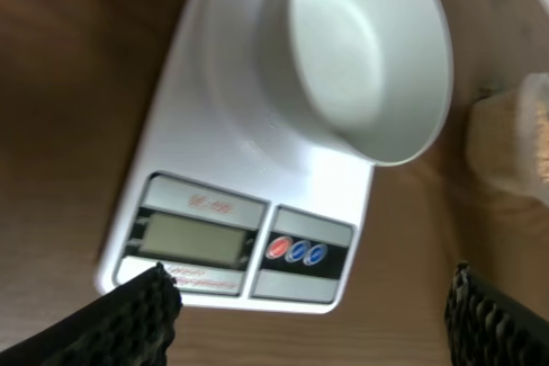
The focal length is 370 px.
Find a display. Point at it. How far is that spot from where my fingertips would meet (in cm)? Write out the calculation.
Where the fingertips would meet: pixel (312, 293), depth ~ 9.5 cm
Display: pixel (181, 237), depth ~ 18.1 cm
Ahead = object depth - fingertip depth = 18.1 - 9.5 = 8.6 cm
Right of the fingertips ~ -6.6 cm
Down from the fingertips ~ 0.3 cm
Total distance = sqrt(ahead**2 + right**2 + down**2) = sqrt(8.6**2 + (-6.6)**2 + 0.3**2) = 10.8 cm
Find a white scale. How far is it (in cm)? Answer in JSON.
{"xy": [241, 212], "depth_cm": 20.0}
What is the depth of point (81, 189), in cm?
16.9
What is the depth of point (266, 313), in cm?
23.1
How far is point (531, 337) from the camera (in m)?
0.06
